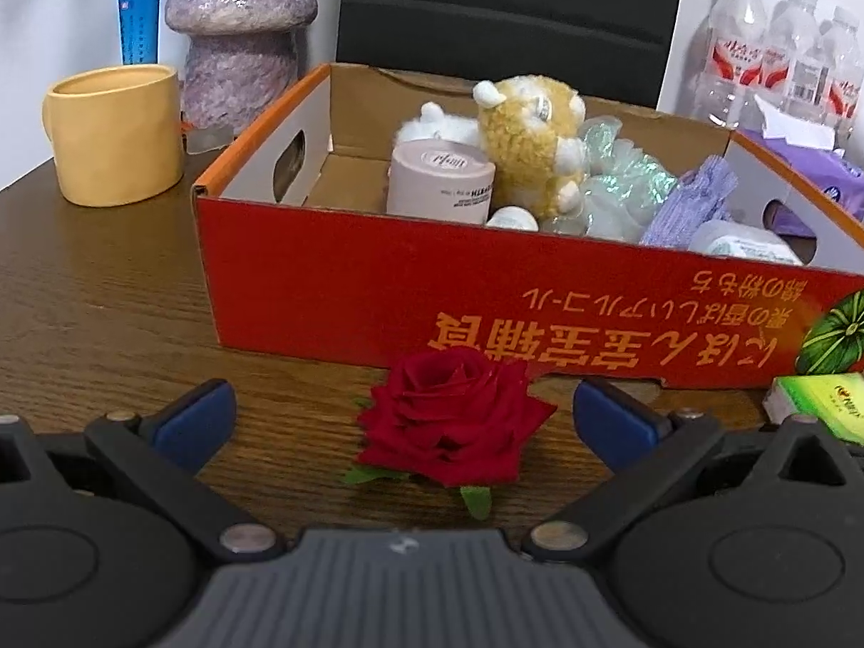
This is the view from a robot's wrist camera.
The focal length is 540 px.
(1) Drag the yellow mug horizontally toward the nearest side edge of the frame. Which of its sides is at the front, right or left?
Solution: left
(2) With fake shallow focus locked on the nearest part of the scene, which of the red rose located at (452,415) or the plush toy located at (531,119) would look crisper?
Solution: the red rose
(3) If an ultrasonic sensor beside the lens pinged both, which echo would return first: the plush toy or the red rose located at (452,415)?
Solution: the red rose
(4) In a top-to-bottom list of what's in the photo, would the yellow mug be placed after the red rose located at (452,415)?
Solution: no
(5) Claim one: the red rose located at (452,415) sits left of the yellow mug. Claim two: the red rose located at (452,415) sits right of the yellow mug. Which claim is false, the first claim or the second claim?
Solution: the first claim
